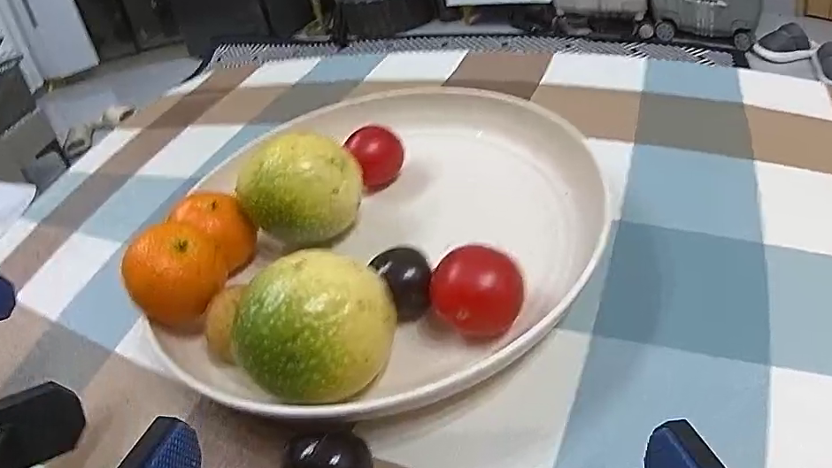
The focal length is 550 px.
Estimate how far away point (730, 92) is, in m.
0.284
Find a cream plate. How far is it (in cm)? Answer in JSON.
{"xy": [493, 170], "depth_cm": 25.1}
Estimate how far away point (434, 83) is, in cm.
34.9
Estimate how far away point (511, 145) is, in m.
0.256
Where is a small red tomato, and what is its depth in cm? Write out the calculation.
Pixel: (478, 289)
Opposite edges: (442, 260), (515, 319)
Size in the image = √((515 − 442)² + (319 − 260)²) = 94 px
Physical size ≈ 3.0 cm
Distance from the camera = focal length × physical size / size in the image = 550 × 3.0 / 94 = 17.6 cm
